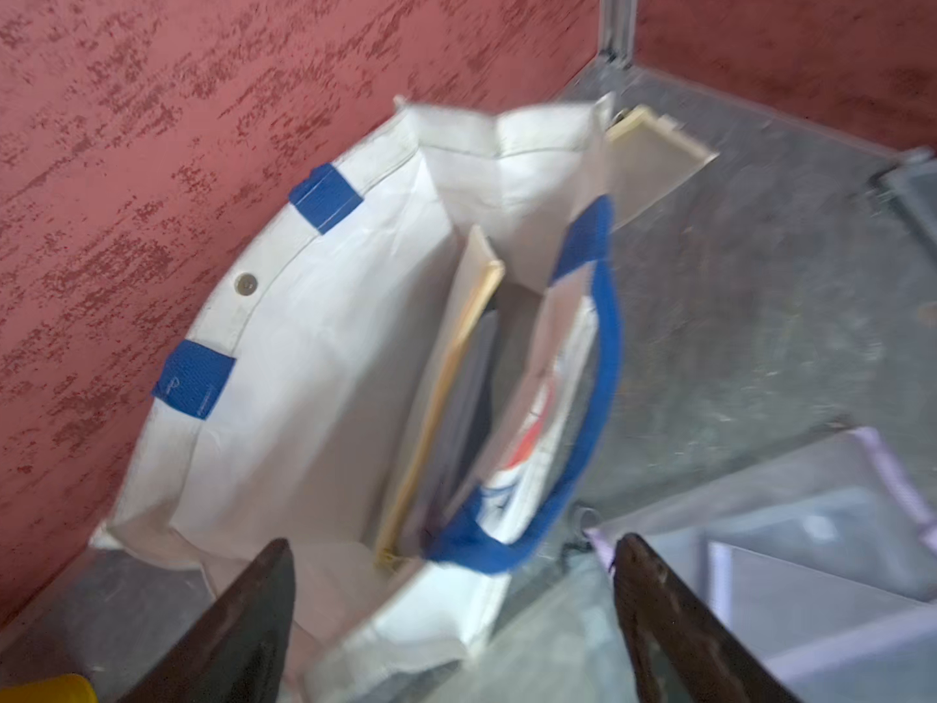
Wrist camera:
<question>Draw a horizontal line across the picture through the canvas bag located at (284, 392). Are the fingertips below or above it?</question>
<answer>below</answer>
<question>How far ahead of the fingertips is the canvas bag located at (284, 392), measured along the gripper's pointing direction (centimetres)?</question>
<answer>19.8</answer>
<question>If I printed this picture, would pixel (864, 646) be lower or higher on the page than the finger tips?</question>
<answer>lower</answer>
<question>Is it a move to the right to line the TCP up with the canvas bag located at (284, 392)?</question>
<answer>no</answer>
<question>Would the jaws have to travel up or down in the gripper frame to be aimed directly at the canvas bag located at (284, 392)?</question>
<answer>down</answer>
